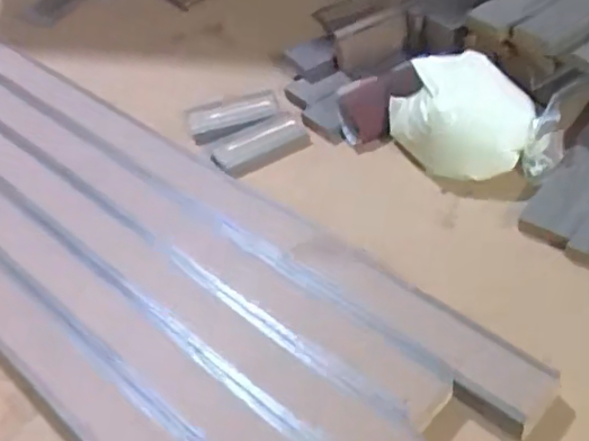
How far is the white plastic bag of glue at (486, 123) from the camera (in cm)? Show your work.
Endpoints: (388, 115), (558, 115)
True size ≈ 13.7 cm
Size in pixels = 558 - 388 = 170 px
Focal length ≈ 680 px
Depth = focal length · true size / size in pixels = 680 · 13.7 / 170 = 54.8 cm
